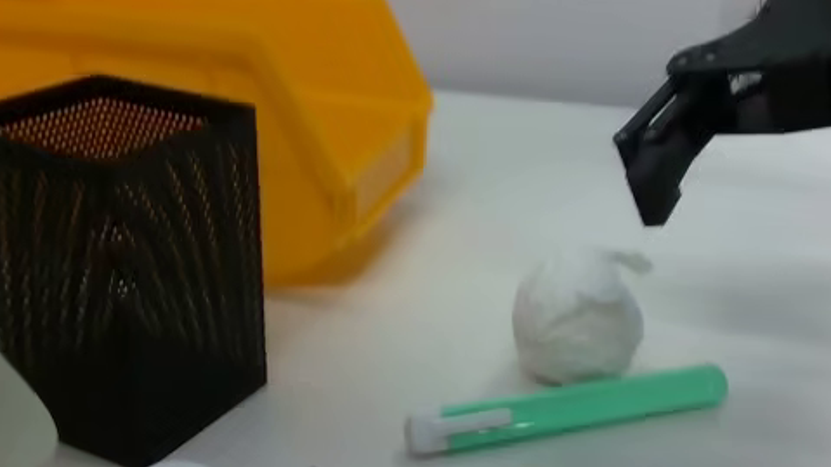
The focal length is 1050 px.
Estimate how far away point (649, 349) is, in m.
0.445
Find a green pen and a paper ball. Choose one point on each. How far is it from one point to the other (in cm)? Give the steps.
Green pen: pixel (566, 408), depth ≈ 38.1 cm
Paper ball: pixel (578, 320), depth ≈ 38.5 cm
Difference across the image ≈ 3.2 cm
Depth difference = 38.5 - 38.1 = 0.4 cm
Straight-line distance = √(difference across the image² + depth difference²) = √(3.2² + 0.4²) = 3.2 cm
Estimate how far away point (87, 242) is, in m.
0.319
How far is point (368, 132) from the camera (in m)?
0.552
